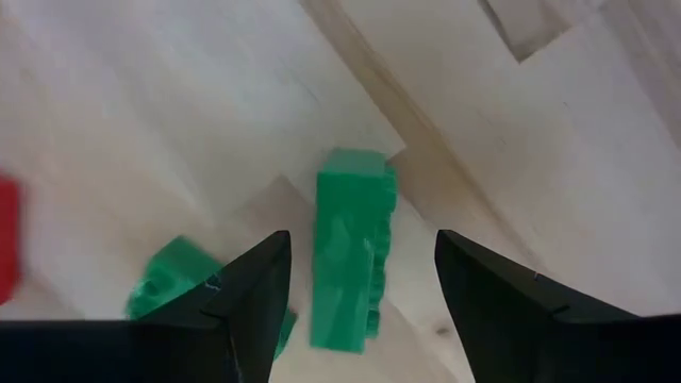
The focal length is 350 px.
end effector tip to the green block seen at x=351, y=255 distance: 0.007 meters.
